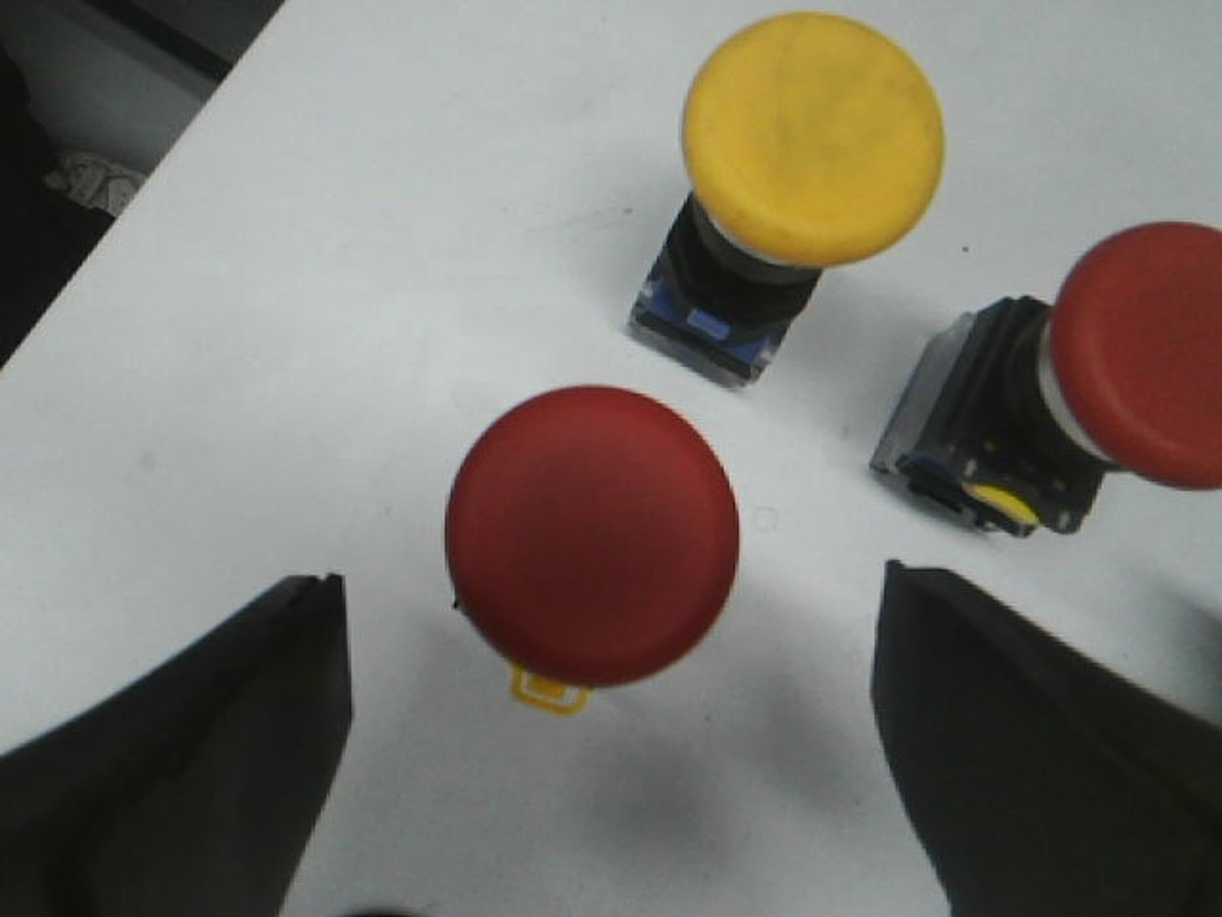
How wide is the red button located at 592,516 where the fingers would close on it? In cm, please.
Approx. 3.8 cm.
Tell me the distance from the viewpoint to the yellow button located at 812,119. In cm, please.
Approx. 13.3 cm.
